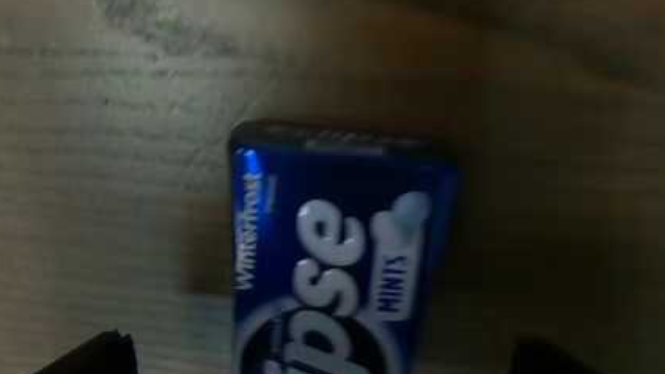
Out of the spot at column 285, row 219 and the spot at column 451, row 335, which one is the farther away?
The spot at column 451, row 335.
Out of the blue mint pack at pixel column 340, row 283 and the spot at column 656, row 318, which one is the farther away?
The spot at column 656, row 318.
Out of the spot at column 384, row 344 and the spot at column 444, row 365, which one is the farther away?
The spot at column 444, row 365.
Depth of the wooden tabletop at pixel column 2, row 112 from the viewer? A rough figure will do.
About 10 cm.
